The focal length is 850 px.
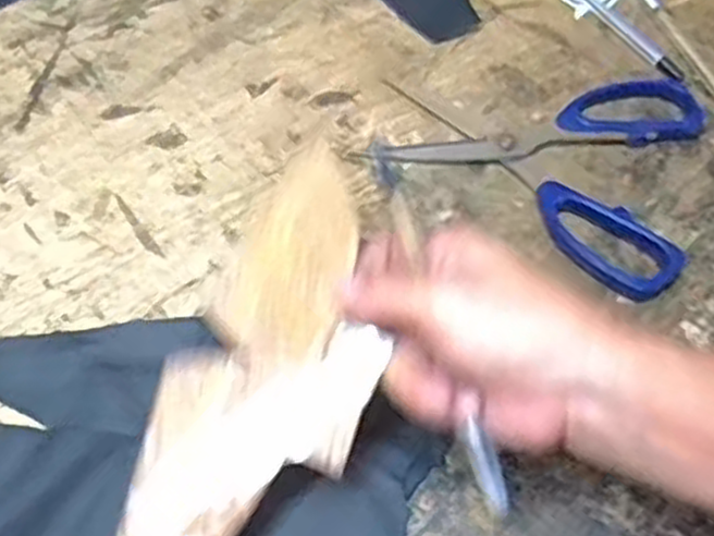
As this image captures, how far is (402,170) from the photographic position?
459mm

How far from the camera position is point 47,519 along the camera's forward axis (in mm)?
345

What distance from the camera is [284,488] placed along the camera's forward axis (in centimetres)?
35.9

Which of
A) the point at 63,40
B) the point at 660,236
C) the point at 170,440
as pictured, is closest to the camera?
the point at 170,440

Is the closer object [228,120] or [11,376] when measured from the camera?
[11,376]

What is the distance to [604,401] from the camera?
0.29m

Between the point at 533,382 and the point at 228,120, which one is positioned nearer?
the point at 533,382

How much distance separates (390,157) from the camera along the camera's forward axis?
1.513ft

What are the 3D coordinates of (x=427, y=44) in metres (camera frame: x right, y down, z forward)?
(0.041, -0.131, 0.505)

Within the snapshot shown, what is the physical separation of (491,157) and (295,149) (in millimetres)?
106

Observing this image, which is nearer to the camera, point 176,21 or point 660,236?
point 660,236

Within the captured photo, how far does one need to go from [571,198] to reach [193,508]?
0.803ft

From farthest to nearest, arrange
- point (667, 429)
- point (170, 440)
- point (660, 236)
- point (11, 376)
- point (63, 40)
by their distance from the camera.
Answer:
point (63, 40)
point (660, 236)
point (11, 376)
point (170, 440)
point (667, 429)

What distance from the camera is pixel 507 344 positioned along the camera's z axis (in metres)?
0.30

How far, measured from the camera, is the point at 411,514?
365 mm

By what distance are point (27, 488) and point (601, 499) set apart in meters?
0.25

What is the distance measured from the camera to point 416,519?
0.36 metres

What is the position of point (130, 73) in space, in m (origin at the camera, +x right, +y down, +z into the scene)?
(-0.130, -0.111, 0.484)

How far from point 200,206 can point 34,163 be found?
0.311 ft

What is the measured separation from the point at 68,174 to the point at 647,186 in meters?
0.31

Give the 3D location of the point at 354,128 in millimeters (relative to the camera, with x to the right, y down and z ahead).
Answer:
(-2, -77, 470)

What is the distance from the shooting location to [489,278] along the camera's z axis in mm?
310

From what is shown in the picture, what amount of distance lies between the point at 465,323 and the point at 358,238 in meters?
0.07
